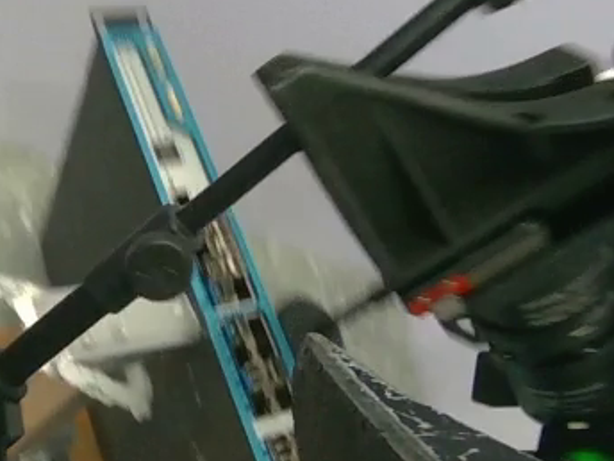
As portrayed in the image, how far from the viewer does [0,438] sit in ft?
0.84

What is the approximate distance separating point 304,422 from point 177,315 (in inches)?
11.63

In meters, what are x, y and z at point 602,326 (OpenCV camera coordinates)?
(0.103, 0.035, 0.303)

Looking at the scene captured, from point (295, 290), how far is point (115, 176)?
0.53 metres

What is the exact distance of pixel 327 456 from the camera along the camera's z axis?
125 millimetres

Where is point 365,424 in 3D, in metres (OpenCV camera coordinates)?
(0.007, 0.026, 0.106)

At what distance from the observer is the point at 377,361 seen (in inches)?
41.93

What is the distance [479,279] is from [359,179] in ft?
0.17

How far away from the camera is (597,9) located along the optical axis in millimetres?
820

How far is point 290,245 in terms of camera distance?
1.05 m

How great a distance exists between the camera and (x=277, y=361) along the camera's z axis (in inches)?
17.13

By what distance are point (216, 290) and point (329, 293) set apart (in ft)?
2.07

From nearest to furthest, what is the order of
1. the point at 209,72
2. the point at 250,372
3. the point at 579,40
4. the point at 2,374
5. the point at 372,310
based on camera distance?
1. the point at 2,374
2. the point at 250,372
3. the point at 209,72
4. the point at 579,40
5. the point at 372,310

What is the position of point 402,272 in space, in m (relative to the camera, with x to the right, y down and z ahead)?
(0.030, 0.014, 0.264)

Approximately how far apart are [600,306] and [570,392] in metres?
0.04

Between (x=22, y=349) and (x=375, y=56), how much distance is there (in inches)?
6.04

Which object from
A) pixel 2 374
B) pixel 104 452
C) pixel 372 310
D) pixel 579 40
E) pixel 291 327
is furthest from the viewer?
pixel 372 310

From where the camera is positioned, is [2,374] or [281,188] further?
[281,188]

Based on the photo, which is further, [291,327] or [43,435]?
[291,327]

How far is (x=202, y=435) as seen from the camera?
17.91 inches

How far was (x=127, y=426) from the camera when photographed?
0.57 meters

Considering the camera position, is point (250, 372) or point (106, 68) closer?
point (250, 372)

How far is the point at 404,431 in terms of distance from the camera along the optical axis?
0.323ft
